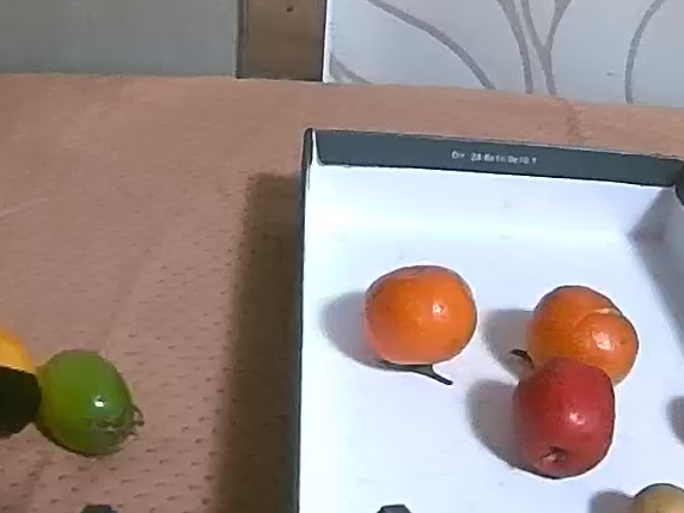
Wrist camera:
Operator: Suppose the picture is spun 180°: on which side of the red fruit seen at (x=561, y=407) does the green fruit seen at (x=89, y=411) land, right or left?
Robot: right
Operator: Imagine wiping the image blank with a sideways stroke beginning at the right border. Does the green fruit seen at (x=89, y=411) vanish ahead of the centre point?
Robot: no
